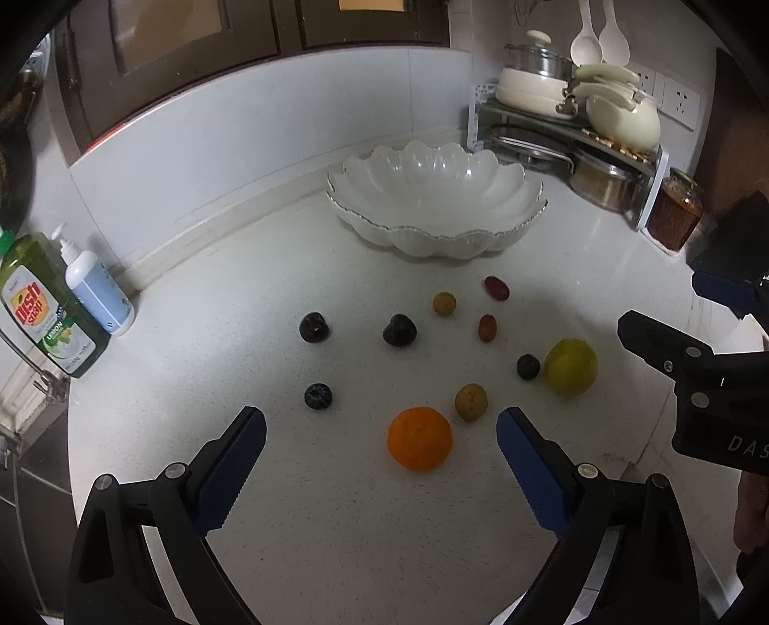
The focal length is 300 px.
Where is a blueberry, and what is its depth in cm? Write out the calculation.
Position in the image: (313, 328)
Endpoints: (306, 315), (319, 341)
Apparent span = sqrt((319 - 306)^2 + (341 - 315)^2) = 29 px
Actual span: about 2.7 cm
Distance from the camera = focal length * actual span / apparent span = 300 * 2.7 / 29 = 27.9 cm
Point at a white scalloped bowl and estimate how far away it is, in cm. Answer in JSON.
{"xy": [423, 200], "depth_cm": 40.6}
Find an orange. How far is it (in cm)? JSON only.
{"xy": [420, 432], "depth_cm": 18.0}
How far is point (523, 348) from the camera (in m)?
0.250
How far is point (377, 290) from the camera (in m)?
0.309
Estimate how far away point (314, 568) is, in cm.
15.1
